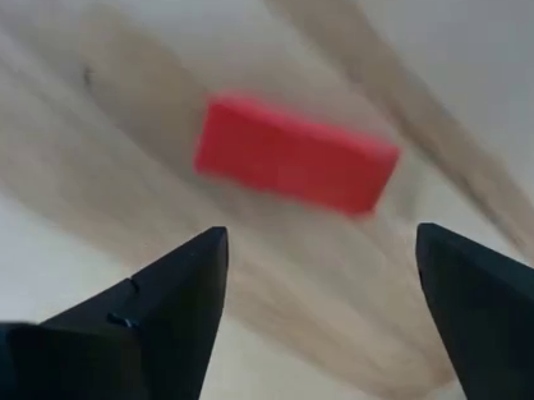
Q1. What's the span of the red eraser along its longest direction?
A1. That's around 0.050 m.

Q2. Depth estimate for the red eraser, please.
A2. Somewhere near 0.105 m.

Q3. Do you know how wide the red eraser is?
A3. Somewhere near 0.023 m.

